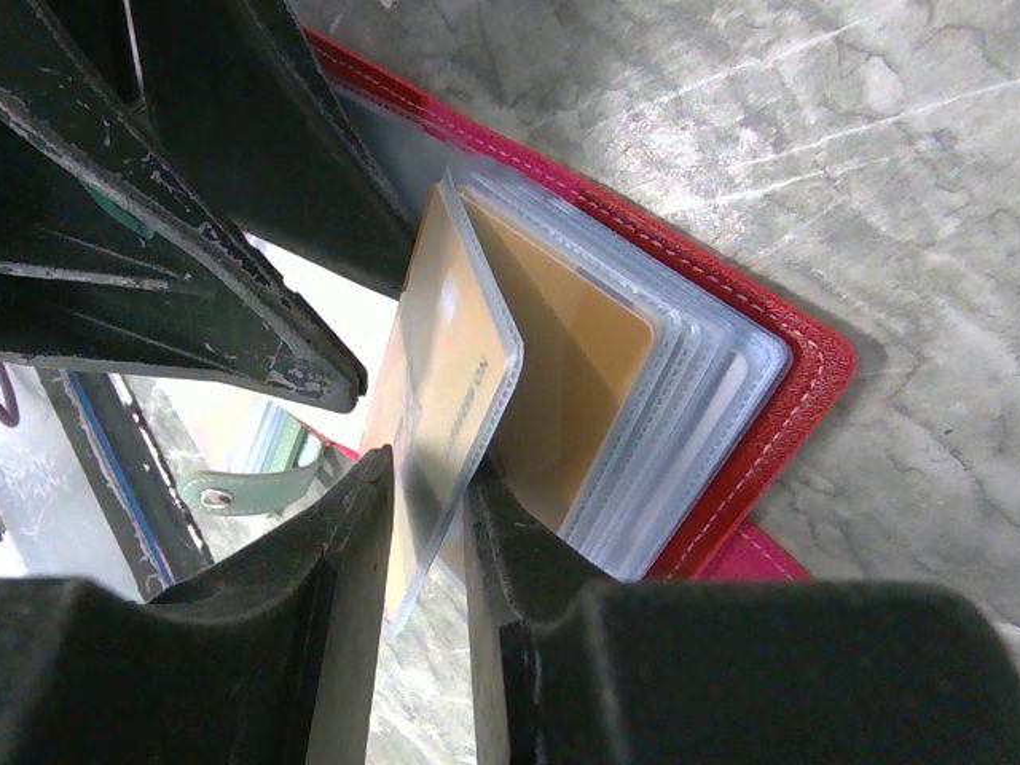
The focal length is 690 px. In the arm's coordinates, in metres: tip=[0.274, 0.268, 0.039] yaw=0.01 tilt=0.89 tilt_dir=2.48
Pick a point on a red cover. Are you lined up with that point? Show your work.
Red cover: at (818, 378)
Going straight down, the gripper lands at: (425, 466)
Error right in the picture ≈ 0.066 m
Error up in the picture ≈ 0.030 m
Picture right, in the arm's axes = (cos(yaw), sin(yaw)) = (cos(0.01), sin(0.01)) = (1.000, 0.010)
Picture up, in the arm's axes = (-sin(yaw), cos(yaw)) = (-0.010, 1.000)
Move = error right × picture right + error up × picture up = 0.066 × (1.000, 0.010) + 0.030 × (-0.010, 1.000) = (0.066, 0.031) m
Target = tip + move = (0.274, 0.268) + (0.066, 0.031) = (0.340, 0.299) m
Distance to move = √(0.066² + 0.031²) = 0.073 m
Lined up (within 0.02 m)? 0.073 ≥ 0.02, so no
